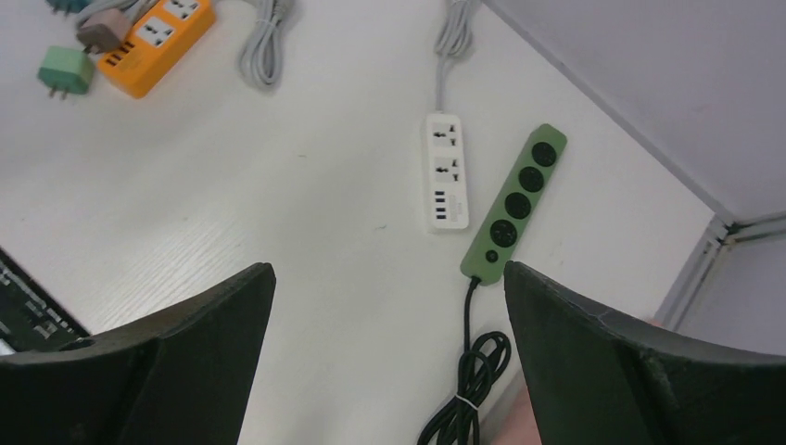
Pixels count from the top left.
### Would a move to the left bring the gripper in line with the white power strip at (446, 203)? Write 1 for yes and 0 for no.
0

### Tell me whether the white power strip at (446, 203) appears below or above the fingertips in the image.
above

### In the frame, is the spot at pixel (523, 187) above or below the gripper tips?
above

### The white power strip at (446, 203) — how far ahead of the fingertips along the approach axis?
257 mm

